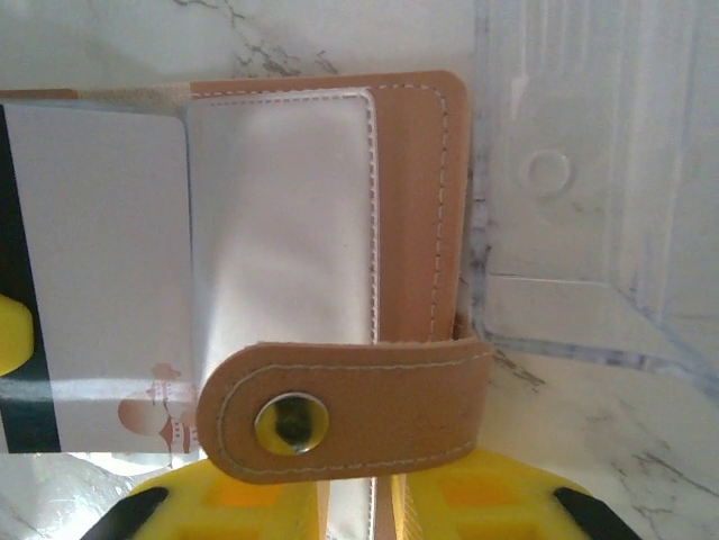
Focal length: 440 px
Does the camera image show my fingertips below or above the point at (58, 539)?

Above

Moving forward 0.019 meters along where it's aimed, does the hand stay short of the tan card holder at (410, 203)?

No

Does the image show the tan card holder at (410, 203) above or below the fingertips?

Above

